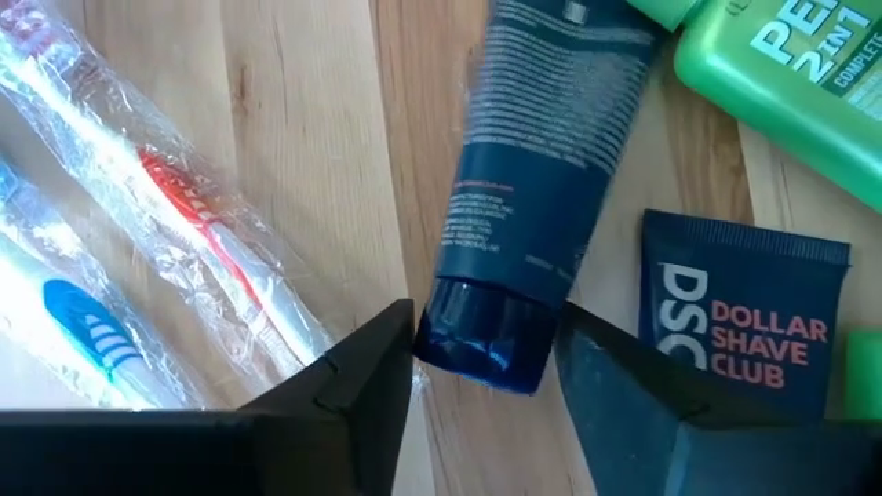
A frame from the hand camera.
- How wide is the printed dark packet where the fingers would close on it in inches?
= 1.6
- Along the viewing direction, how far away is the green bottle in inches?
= 3.3
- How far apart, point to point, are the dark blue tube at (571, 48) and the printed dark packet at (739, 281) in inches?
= 2.5
